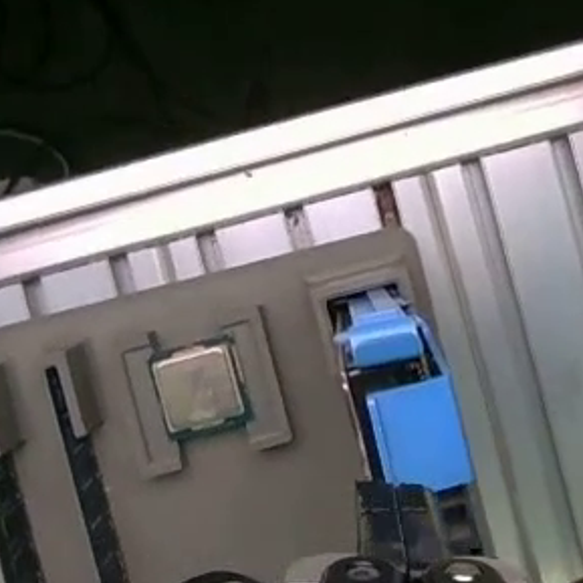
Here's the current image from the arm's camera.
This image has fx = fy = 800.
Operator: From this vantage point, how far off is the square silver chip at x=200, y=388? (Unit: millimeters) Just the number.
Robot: 329
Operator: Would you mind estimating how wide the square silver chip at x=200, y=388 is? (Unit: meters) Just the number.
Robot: 0.033
